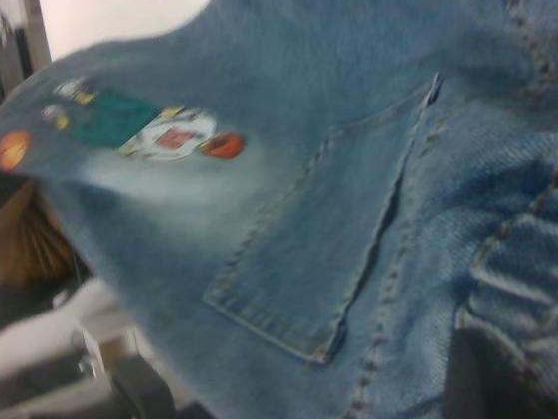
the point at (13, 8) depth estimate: 1.5 meters.
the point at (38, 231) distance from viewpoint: 2.2 meters.
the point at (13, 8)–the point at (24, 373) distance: 2.4 meters.
